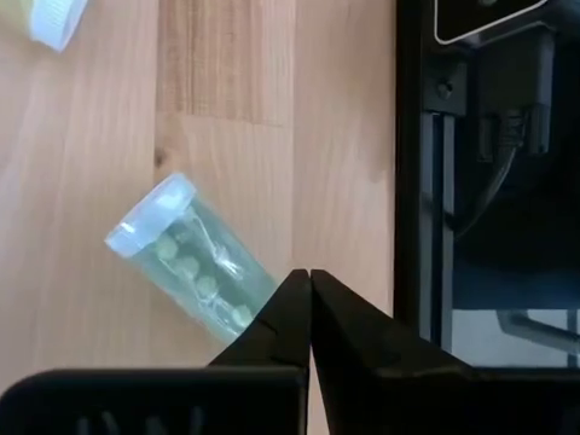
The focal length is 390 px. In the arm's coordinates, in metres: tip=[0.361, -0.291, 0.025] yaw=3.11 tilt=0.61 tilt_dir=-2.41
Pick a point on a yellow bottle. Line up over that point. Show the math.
Yellow bottle: at (46, 18)
Where the gripper would land: (257, 281)
Offset right in the image ≈ -0.066 m
Offset up in the image ≈ 0.074 m
Image right, in the arm's axes = (cos(yaw), sin(yaw)) = (cos(3.11), sin(3.11)) = (-1.000, 0.032)
Image up, in the arm's axes = (-sin(yaw), cos(yaw)) = (-0.032, -1.000)
Move = offset right × image right + offset up × image up = -0.066 × (-1.000, 0.032) + 0.074 × (-0.032, -1.000) = (0.064, -0.076) m
Target = tip + move = (0.361, -0.291) + (0.064, -0.076) = (0.425, -0.367) m
Distance to move = √(0.064² + (-0.076)²) = 0.099 m
Already lined up (within 0.02 m)? 0.099 ≥ 0.02, so no
